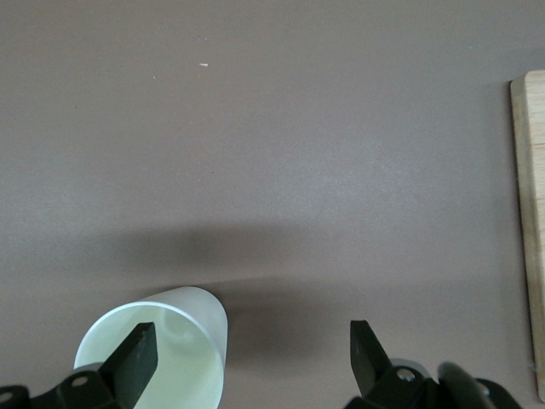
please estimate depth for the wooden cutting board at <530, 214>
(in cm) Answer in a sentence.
Seen from the camera, the wooden cutting board at <530, 214> lies at a depth of 23.2 cm.
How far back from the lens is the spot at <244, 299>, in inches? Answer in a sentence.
Along the camera's viewing axis, the spot at <244, 299> is 9.7 in out.
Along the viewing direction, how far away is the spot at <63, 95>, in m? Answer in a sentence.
Along the camera's viewing axis, the spot at <63, 95> is 0.252 m out.
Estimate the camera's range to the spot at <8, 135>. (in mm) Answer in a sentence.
The range from the camera to the spot at <8, 135> is 253 mm.
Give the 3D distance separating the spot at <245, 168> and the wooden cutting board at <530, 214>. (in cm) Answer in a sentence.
The straight-line distance between the spot at <245, 168> and the wooden cutting board at <530, 214> is 20.7 cm.
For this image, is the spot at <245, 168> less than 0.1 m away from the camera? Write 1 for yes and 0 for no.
0
